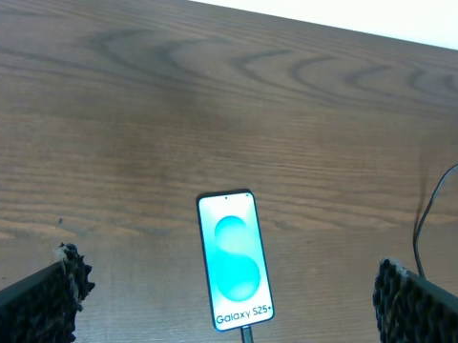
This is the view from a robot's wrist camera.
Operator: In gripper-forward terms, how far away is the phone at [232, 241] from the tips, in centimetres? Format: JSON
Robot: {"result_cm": 23.3}
